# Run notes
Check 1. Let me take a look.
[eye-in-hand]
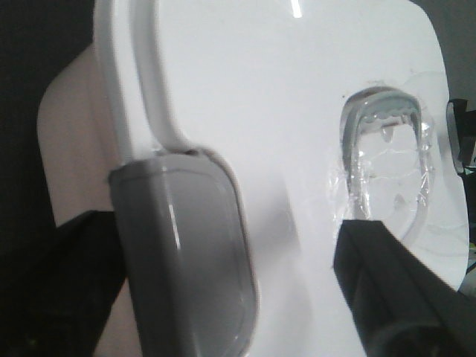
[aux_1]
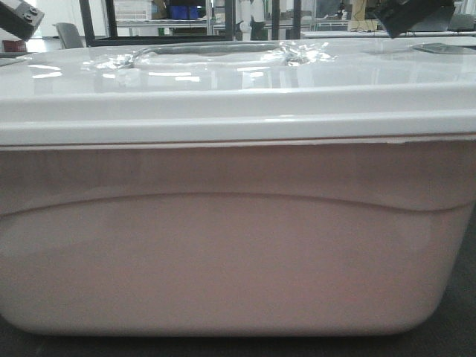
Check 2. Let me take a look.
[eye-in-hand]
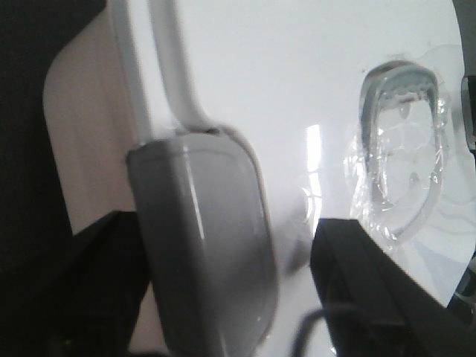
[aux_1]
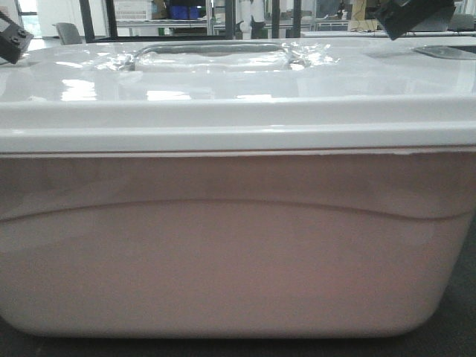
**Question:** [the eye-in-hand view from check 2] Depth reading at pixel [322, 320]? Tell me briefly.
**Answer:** About 146 millimetres.

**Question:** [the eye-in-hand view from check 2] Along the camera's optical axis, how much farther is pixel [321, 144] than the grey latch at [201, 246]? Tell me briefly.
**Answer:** Just about 42 millimetres.

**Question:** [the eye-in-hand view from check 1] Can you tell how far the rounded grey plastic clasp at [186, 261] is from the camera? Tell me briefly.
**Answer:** About 87 millimetres.

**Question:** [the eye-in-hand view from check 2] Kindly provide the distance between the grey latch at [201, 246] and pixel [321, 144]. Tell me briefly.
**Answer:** Straight line: 62 millimetres.

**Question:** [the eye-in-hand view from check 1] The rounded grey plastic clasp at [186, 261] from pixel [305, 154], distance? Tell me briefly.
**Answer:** Around 64 millimetres, point to point.

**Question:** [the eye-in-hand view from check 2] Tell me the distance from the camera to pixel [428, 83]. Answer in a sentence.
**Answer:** It's roughly 203 millimetres from the lens.

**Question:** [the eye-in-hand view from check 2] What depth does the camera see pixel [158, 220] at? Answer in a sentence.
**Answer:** It's about 86 millimetres away.

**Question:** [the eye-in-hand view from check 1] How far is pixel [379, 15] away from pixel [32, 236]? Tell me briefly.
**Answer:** Just about 218 millimetres.

